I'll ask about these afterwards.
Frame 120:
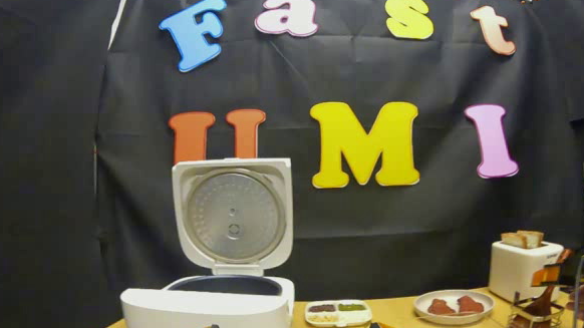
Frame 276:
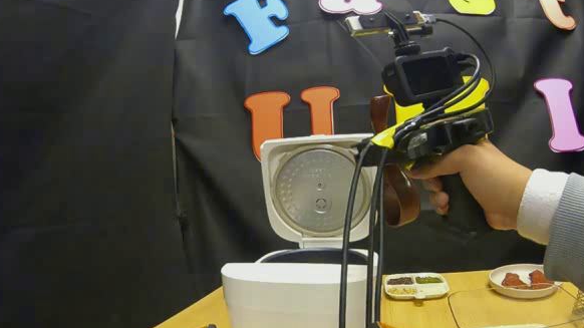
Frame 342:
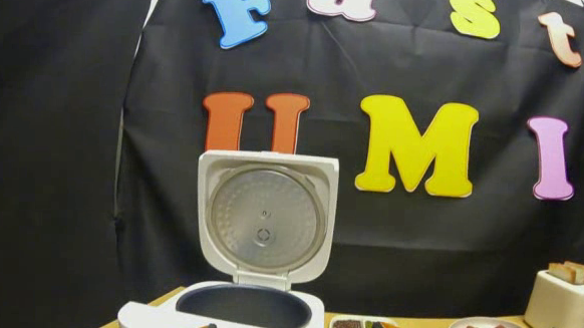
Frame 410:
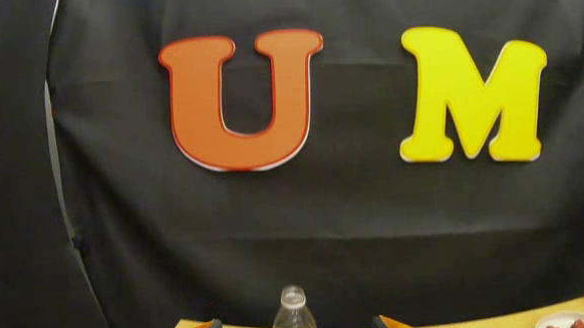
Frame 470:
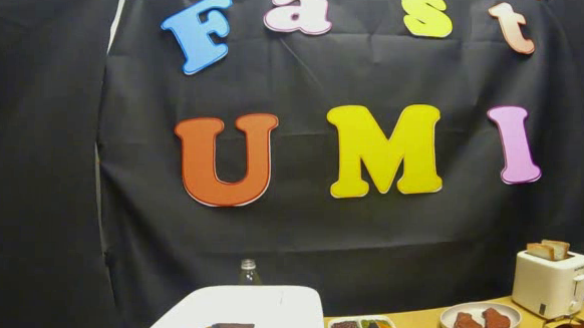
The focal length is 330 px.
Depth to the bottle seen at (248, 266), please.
62.2cm
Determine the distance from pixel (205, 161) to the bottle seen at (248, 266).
41.8cm
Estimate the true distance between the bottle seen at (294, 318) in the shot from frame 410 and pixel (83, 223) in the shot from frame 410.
54.5cm
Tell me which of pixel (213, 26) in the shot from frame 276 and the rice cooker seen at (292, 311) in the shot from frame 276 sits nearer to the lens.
the rice cooker seen at (292, 311) in the shot from frame 276
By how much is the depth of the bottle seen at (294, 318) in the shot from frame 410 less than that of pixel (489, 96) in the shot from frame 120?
58.7cm
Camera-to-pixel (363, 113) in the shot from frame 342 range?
85.8cm
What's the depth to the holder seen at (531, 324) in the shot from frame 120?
33.3cm
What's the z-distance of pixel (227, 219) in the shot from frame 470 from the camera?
89.2cm
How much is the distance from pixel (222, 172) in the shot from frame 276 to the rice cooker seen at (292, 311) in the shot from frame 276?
74.9cm
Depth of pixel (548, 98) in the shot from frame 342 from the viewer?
76.2cm
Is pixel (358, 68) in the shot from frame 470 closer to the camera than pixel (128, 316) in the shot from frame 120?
no
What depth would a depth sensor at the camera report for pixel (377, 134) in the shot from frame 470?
89.4cm
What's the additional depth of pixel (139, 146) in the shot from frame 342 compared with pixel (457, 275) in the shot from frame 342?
11.8cm
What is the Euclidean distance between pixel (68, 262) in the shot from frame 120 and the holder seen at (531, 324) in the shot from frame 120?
113.6cm
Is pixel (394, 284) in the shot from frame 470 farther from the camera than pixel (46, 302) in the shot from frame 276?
yes
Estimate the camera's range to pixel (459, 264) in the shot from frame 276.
86.5cm
